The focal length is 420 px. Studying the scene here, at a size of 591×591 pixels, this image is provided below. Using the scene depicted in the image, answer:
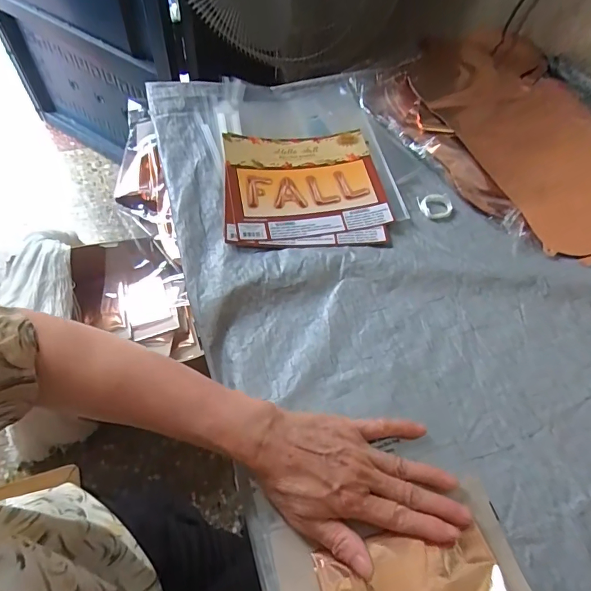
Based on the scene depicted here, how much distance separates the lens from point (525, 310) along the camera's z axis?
1.535ft

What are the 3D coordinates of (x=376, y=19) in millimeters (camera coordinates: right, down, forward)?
(144, -489, 731)

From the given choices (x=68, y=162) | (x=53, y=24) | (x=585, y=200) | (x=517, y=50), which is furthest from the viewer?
(x=68, y=162)

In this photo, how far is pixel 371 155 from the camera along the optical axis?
56.1cm

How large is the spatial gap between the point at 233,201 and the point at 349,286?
174 millimetres

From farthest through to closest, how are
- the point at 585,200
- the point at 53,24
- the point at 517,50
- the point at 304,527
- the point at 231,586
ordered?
the point at 53,24, the point at 517,50, the point at 585,200, the point at 231,586, the point at 304,527

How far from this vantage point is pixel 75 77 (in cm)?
138.8

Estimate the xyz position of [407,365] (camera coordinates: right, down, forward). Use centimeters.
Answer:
(11.5, 7.2, 43.2)

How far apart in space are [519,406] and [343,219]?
27.8 cm

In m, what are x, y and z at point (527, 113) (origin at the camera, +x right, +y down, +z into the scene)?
(0.329, -0.259, 0.590)

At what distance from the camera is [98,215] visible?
4.674 feet

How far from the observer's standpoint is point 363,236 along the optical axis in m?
0.500

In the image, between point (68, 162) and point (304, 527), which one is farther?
point (68, 162)

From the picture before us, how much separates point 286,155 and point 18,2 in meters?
1.271

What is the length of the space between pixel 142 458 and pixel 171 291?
431mm

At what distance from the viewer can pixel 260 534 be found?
1.175 ft

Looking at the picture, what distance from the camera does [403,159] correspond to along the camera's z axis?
0.571 meters

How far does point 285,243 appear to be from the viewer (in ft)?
1.613

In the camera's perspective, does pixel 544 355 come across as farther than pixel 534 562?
Yes

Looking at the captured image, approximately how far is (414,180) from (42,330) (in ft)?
1.521

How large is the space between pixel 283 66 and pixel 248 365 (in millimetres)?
698

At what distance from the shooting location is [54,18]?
1216 millimetres

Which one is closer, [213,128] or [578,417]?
[578,417]
